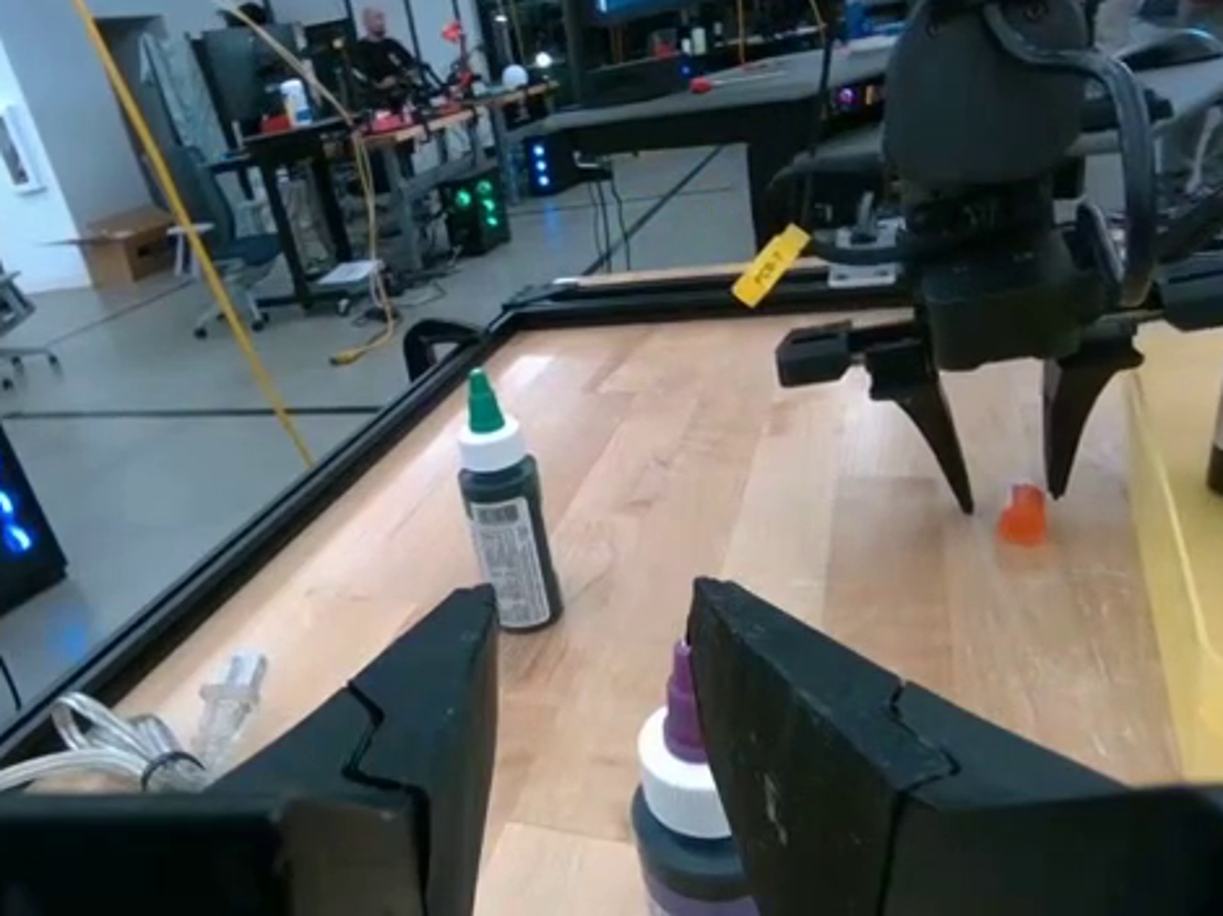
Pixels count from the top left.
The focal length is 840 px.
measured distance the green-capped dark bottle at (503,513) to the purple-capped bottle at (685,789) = 6.6 inches
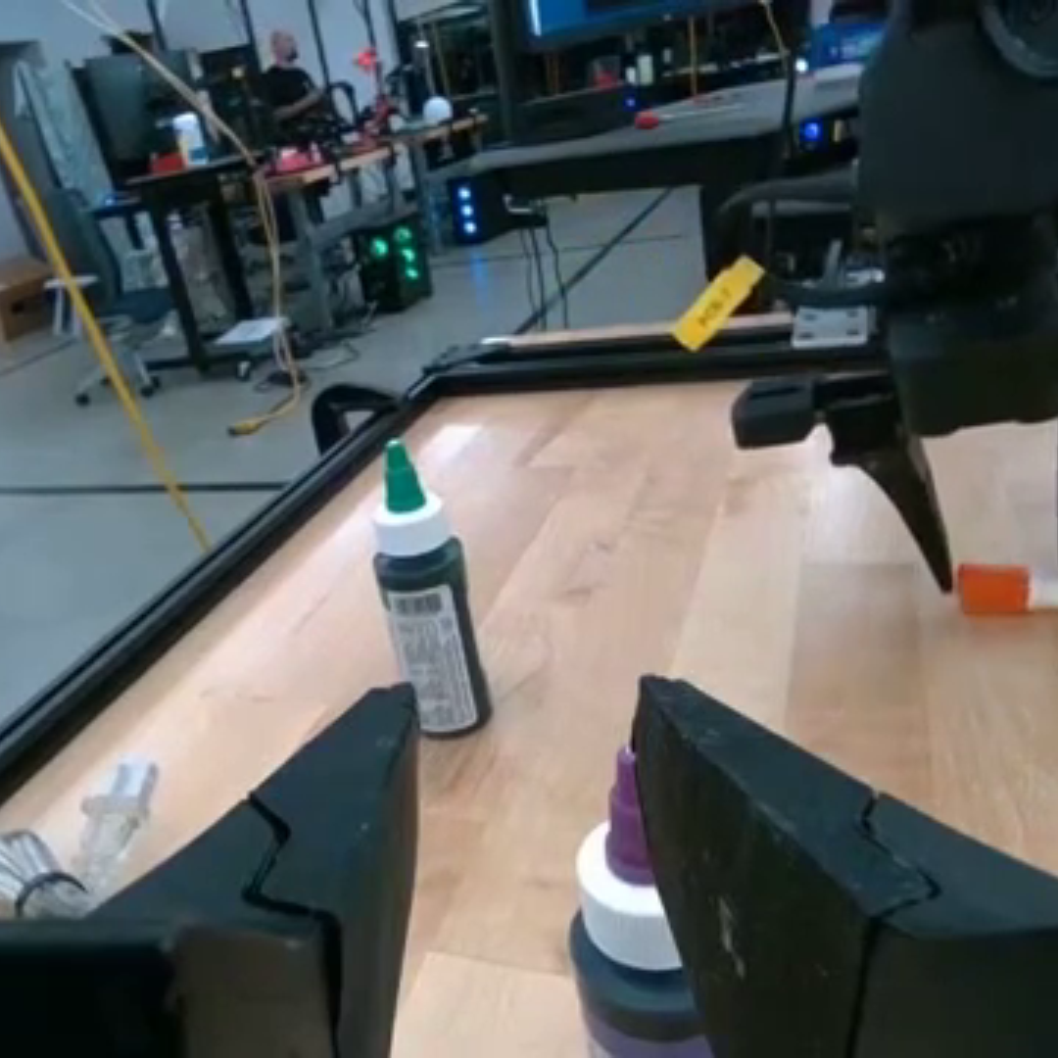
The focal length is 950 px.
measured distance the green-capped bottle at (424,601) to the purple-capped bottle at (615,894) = 6.4 inches
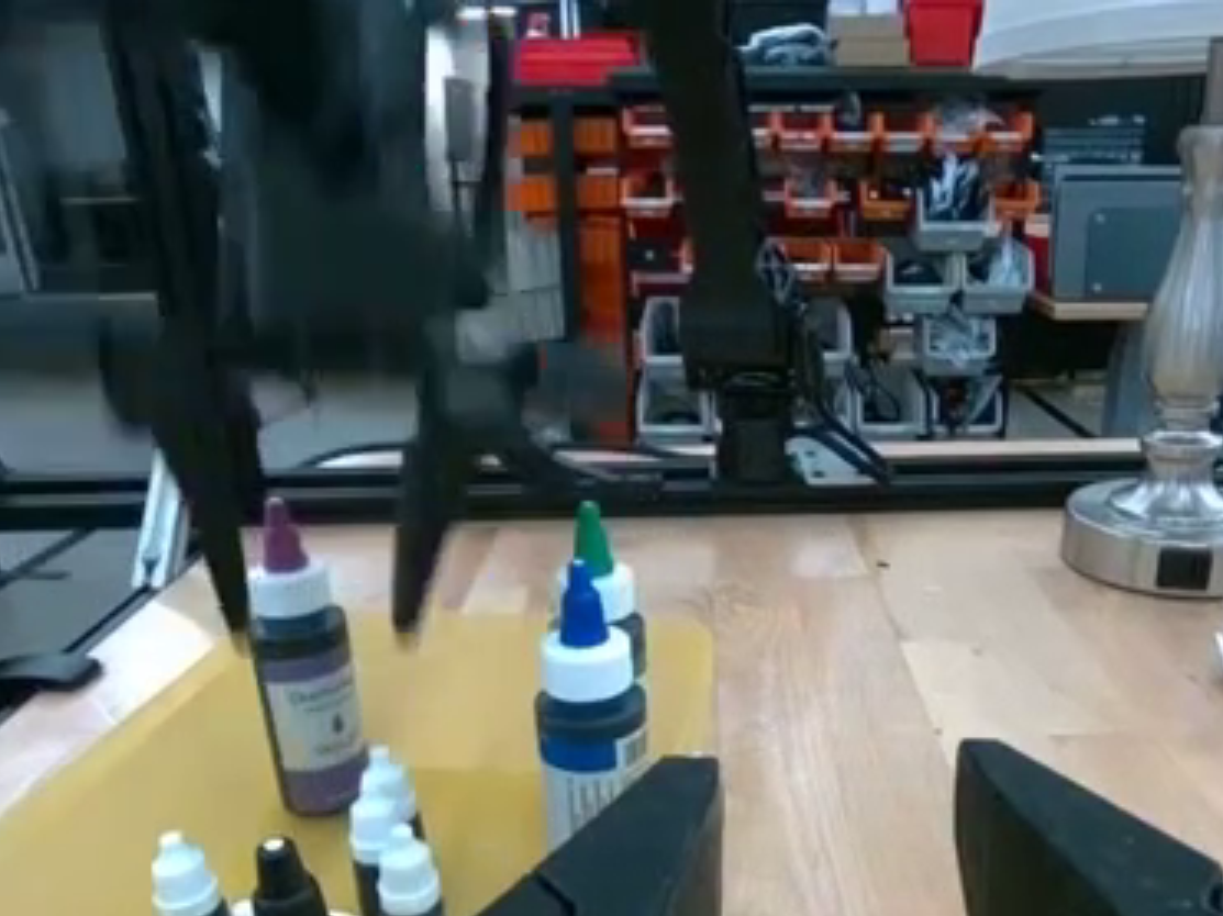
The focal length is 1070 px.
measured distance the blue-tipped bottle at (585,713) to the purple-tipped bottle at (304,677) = 6.0 inches
